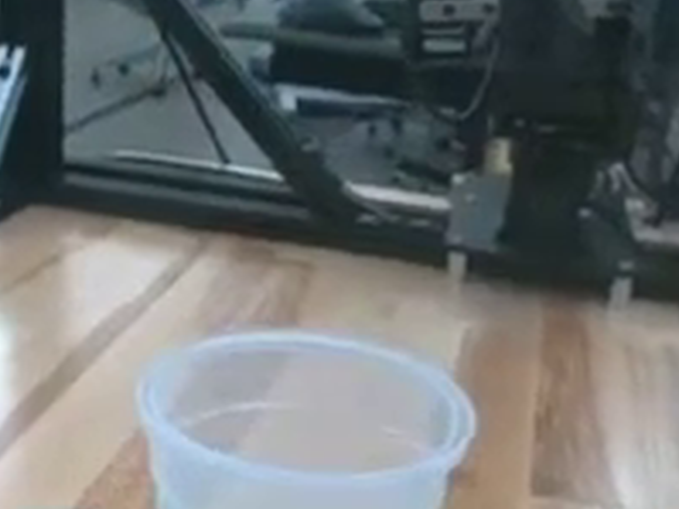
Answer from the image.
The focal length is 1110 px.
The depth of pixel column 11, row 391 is 20.6 in.
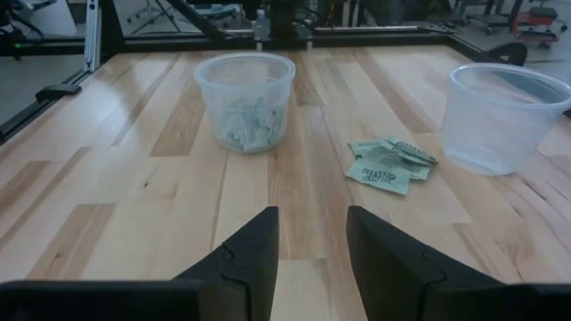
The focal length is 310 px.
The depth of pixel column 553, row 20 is 141.8 in.
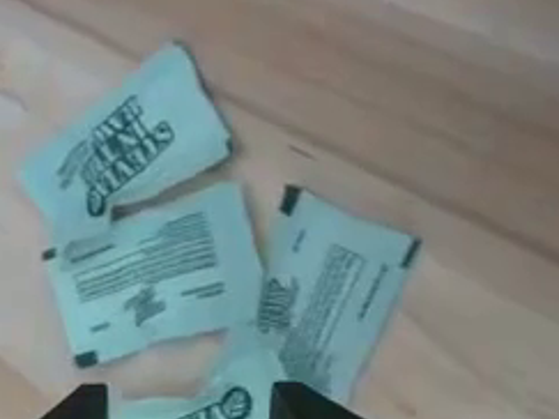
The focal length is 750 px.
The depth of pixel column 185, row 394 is 7.5 in.
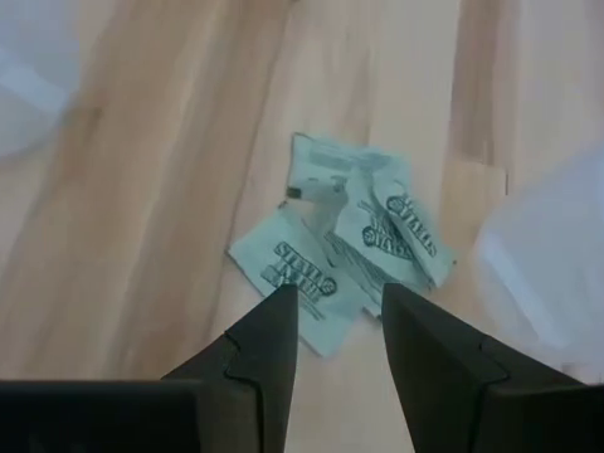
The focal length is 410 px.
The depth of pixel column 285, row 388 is 3.2 in.
